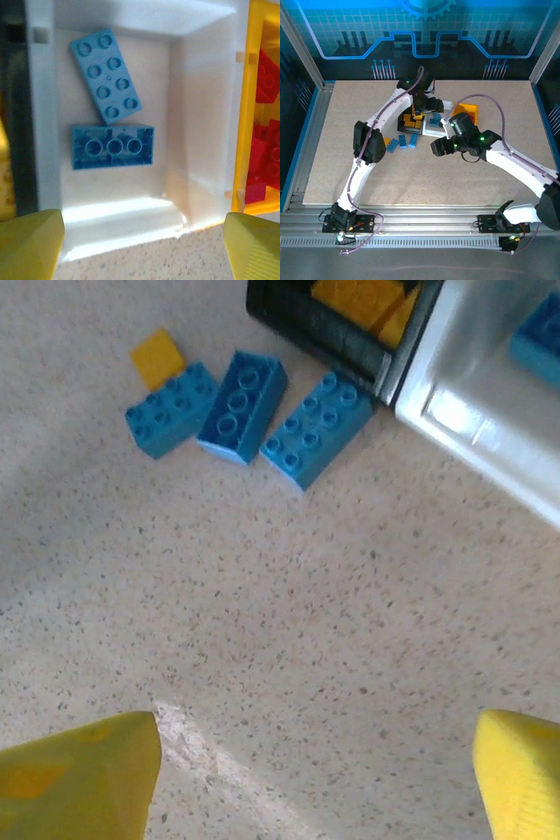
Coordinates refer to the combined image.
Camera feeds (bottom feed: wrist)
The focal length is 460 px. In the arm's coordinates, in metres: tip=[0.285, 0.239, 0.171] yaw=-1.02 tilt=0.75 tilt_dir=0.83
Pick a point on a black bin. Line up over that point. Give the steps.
Black bin: at (330, 327)
Where the gripper would land: (389, 702)
Gap right in the picture ≈ -0.016 m
Gap up in the picture ≈ 0.200 m
Picture right, in the arm's axes = (cos(yaw), sin(yaw)) = (cos(-1.02), sin(-1.02)) = (0.523, -0.852)
Picture up, in the arm's axes = (-sin(yaw), cos(yaw)) = (0.852, 0.523)
Move = gap right * picture right + gap up * picture up = -0.016 * (0.523, -0.852) + 0.200 * (0.852, 0.523) = (0.162, 0.118) m
Goal = tip + move = (0.285, 0.239) + (0.162, 0.118) = (0.447, 0.357) m
Distance to move = sqrt(0.162^2 + 0.118^2) = 0.200 m
Lined up before moving (within 0.02 m)? 0.200 >= 0.02, so no
